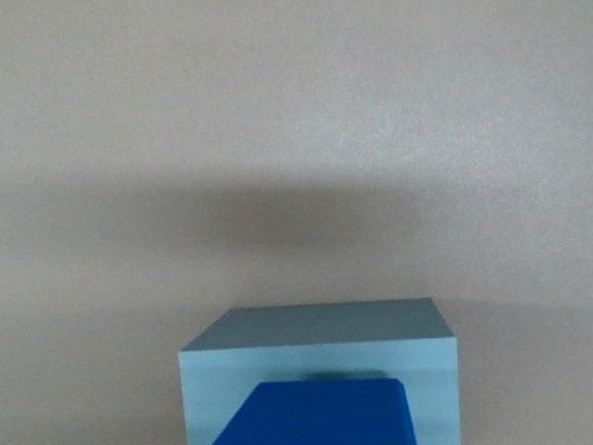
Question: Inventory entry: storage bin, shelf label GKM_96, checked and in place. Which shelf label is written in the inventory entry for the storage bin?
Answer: GKM_96

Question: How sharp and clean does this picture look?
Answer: Rather soft and grainy

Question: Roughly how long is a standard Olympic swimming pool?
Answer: An Olympic swimming pool is 50 metres long.

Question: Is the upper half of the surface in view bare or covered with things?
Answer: The upper half of the surface is bare.

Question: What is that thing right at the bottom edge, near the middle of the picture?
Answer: A deep blue, block-like shape with slanted sides

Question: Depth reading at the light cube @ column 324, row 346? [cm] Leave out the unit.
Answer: 21.0

